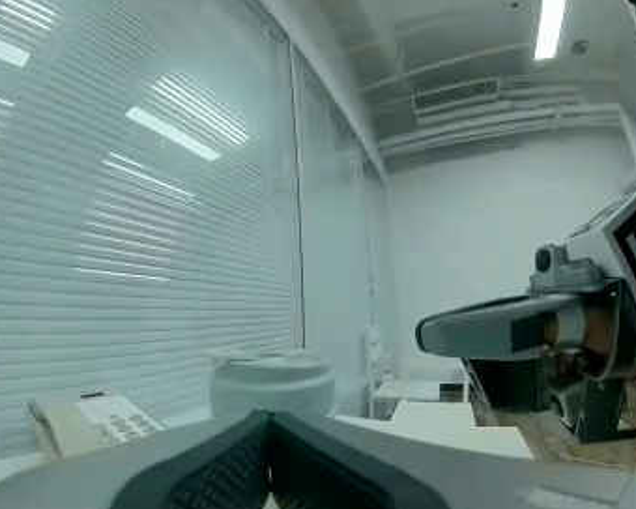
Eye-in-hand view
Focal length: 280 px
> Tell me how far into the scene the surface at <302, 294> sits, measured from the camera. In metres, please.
1.068 metres
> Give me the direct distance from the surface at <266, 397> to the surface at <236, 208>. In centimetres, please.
70.4 centimetres
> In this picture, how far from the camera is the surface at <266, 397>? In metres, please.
0.151 metres
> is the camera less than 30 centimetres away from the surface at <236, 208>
No
